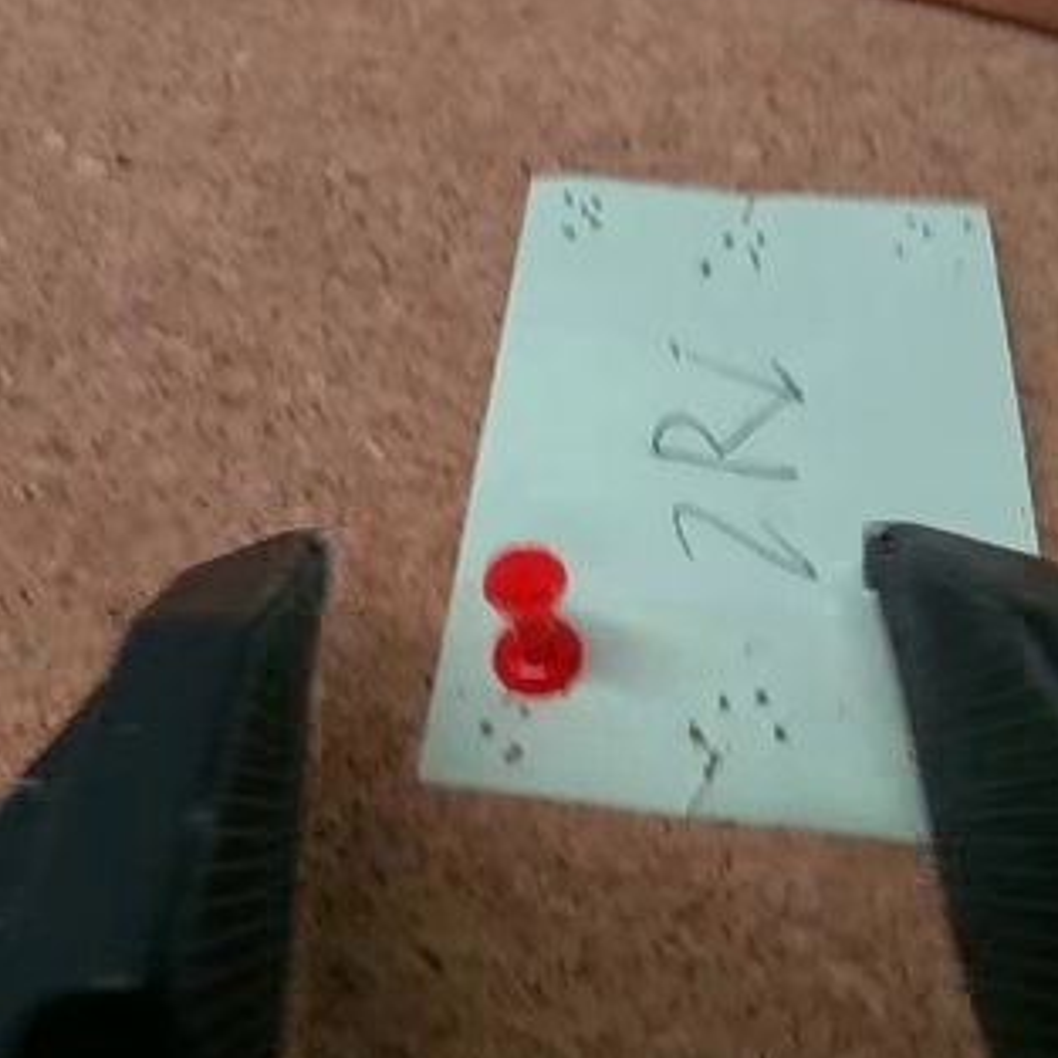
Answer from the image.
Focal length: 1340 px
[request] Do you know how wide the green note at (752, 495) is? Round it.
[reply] The green note at (752, 495) is roughly 5 cm across.
